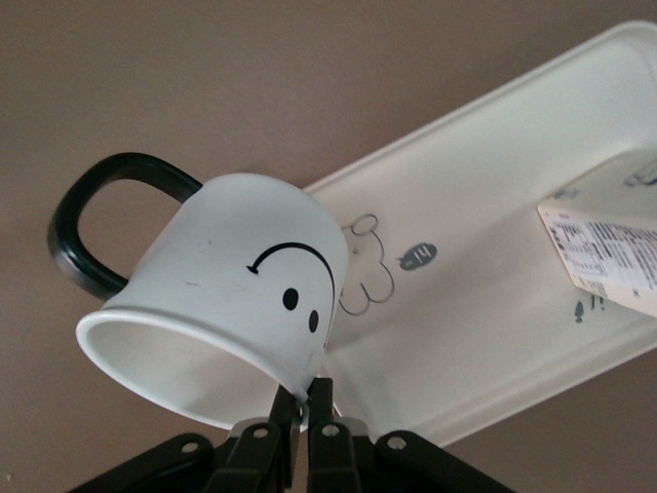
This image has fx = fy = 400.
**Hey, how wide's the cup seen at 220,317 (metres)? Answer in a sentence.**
The true width of the cup seen at 220,317 is 0.100m.

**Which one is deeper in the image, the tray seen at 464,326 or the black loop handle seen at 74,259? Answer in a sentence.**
Measured from the camera, the farther of the black loop handle seen at 74,259 and the tray seen at 464,326 is the tray.

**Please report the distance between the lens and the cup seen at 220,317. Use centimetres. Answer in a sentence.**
The cup seen at 220,317 appears at a camera distance of 12.0cm.

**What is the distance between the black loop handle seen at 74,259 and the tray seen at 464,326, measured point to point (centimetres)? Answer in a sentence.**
Going straight from the black loop handle seen at 74,259 to the tray seen at 464,326 covers 25.1cm.

